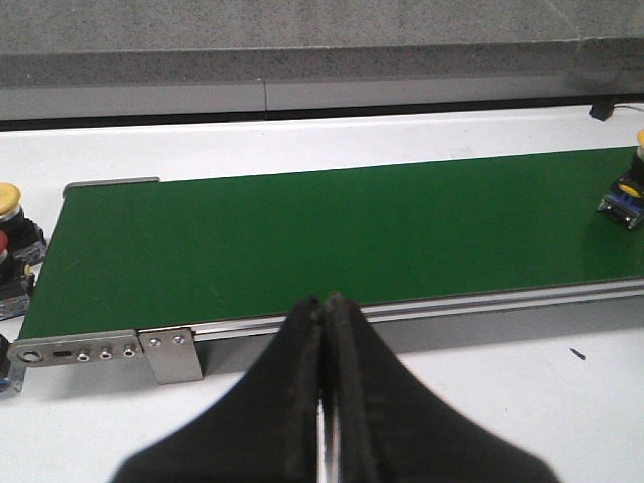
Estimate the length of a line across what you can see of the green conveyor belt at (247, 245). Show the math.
Actual size ≈ 43.5 cm
Edges: (44, 263), (602, 215)
Apparent size = √((602 - 44)² + (263 - 215)²) = 560 px
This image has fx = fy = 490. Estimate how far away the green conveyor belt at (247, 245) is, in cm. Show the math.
Depth = focal length · actual size / apparent size = 490 · 43.5 / 560 = 38.1 cm
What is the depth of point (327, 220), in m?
0.398
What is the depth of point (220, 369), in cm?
37.9
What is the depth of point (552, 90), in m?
0.636
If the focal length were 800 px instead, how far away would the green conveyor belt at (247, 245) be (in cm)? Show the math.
Depth = focal length · actual size / apparent size = 800 · 43.5 / 560 = 62.1 cm
